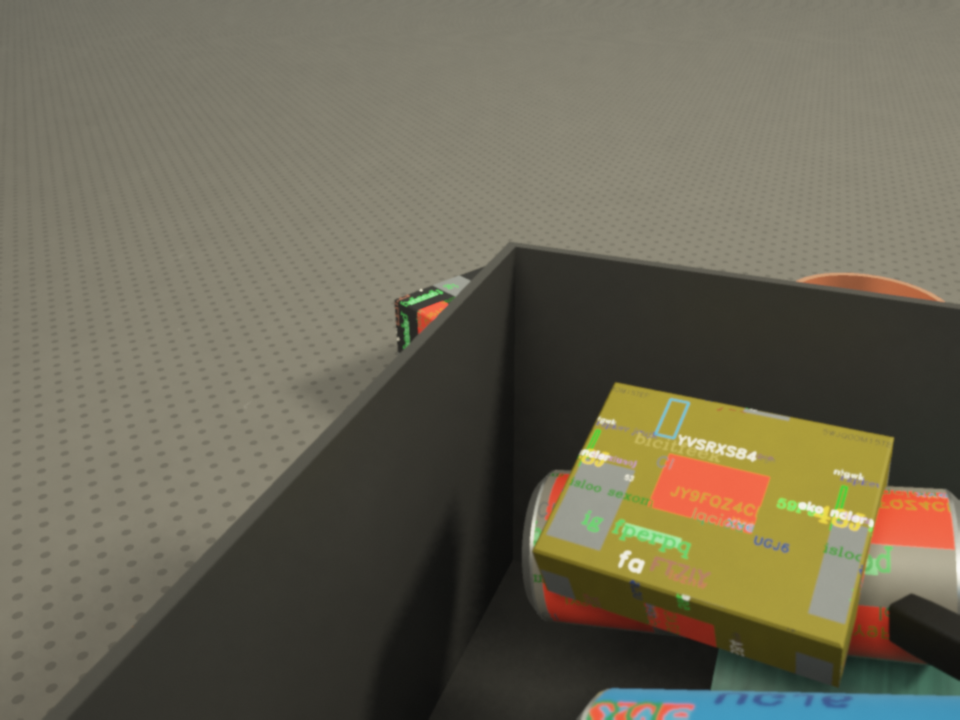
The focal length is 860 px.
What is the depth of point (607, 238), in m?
0.81
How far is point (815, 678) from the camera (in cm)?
24.1
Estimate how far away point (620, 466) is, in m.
0.28
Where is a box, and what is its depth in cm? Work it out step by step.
Location: (721, 526)
Edge pixels: (562, 490), (866, 562)
Apparent span = sqrt((866 - 562)**2 + (562 - 490)**2) = 312 px
Physical span ~ 9.0 cm
Distance from the camera = focal length * physical span / apparent span = 860 * 9.0 / 312 = 24.8 cm
